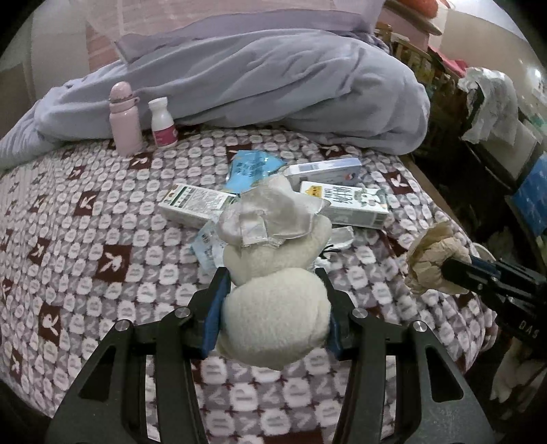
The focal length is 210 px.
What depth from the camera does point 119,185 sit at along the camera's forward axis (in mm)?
304

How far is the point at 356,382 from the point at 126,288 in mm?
251

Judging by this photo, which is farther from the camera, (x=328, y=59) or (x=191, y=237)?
(x=328, y=59)

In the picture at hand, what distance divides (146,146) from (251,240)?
0.422m

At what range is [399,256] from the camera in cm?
24.3

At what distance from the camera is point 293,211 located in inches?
4.10

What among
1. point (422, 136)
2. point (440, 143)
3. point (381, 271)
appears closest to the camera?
point (381, 271)

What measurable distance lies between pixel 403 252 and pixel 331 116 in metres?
0.270

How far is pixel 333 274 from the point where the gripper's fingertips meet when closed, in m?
0.127

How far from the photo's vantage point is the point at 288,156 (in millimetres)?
380

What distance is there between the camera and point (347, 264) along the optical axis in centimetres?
23.9

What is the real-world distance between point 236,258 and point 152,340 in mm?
60

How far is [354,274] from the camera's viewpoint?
0.756ft

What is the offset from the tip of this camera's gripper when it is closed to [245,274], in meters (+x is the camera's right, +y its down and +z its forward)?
(-0.012, -0.009, -0.028)

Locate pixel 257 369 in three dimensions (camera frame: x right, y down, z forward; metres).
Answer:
(-0.012, 0.134, 0.161)

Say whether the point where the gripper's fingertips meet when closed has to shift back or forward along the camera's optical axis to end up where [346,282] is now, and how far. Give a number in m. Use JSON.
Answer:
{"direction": "forward", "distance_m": 0.094}

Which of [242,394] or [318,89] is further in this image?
[318,89]

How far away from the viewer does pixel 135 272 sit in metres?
0.217

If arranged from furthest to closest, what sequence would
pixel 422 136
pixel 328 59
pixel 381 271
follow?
pixel 422 136 → pixel 328 59 → pixel 381 271

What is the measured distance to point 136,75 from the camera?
0.303 metres

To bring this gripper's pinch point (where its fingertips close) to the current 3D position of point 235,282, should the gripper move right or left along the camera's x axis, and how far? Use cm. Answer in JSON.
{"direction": "left", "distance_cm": 1.8}

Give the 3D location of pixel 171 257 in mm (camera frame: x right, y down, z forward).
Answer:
(-124, 43, 240)

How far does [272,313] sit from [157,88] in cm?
46.2

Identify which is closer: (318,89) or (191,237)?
(191,237)

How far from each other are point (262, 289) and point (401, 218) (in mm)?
291

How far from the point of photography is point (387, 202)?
303 millimetres

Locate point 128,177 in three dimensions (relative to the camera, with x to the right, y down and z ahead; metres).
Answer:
(-0.262, -0.085, 0.318)
